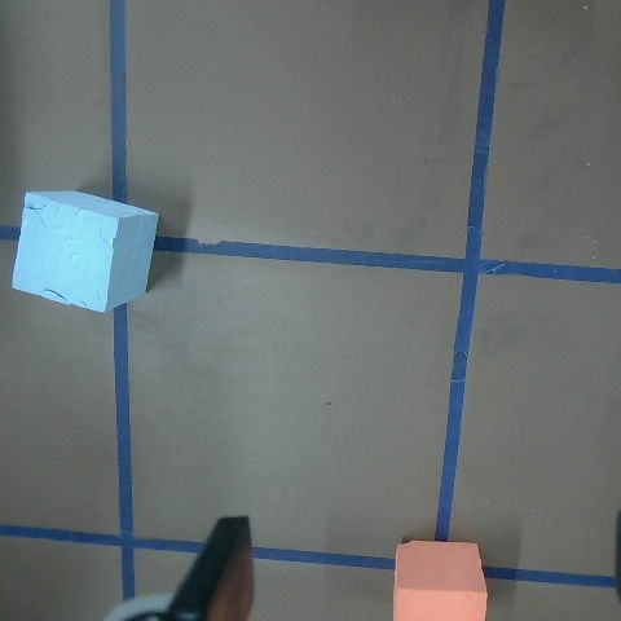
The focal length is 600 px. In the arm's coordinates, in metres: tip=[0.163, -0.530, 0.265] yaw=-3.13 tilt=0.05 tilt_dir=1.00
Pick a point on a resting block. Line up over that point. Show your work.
Resting block: pixel (86, 246)
Spot straight below the gripper: (416, 336)
Error right in the image: about -0.198 m
Error up in the image: about 0.071 m
Image right, in the arm's axes = (cos(yaw), sin(yaw)) = (cos(-3.13), sin(-3.13)) = (-1.000, -0.012)
Image up, in the arm's axes = (-sin(yaw), cos(yaw)) = (0.012, -1.000)
Move = error right * image right + error up * image up = -0.198 * (-1.000, -0.012) + 0.071 * (0.012, -1.000) = (0.199, -0.069) m
New position = tip + move = (0.163, -0.530) + (0.199, -0.069) = (0.362, -0.599) m
Length of the move = sqrt(0.199^2 + (-0.069)^2) = 0.211 m
Lined up before moving (within 0.02 m)? 0.211 >= 0.02, so no
